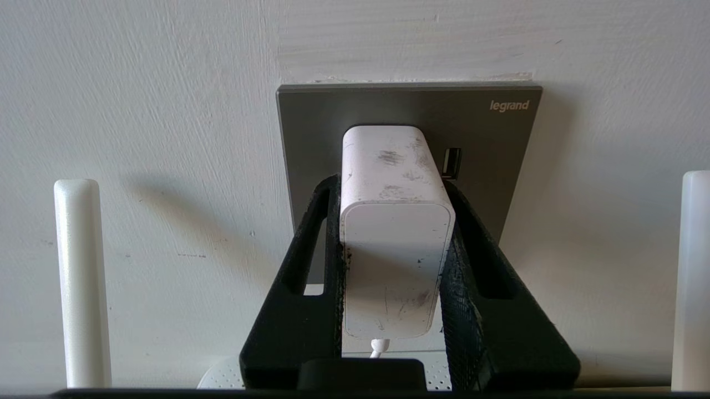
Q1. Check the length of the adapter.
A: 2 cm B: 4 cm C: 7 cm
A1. C

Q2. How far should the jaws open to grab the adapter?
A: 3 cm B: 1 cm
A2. A

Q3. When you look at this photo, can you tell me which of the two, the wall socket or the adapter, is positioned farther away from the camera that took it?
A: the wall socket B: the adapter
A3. A

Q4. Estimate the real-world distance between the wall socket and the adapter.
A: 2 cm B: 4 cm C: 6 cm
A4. C

